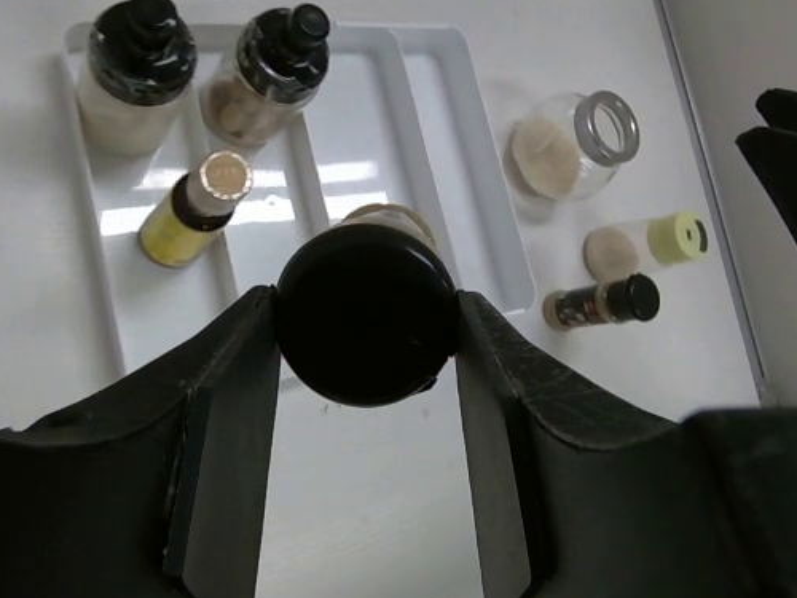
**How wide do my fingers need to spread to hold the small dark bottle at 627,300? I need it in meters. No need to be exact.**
About 0.04 meters.

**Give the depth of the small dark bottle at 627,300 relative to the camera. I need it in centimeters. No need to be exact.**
About 52 centimeters.

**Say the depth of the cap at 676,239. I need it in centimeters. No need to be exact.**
About 56 centimeters.

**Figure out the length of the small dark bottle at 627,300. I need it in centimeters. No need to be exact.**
About 11 centimeters.

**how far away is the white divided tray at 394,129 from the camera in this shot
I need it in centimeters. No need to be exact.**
About 55 centimeters.

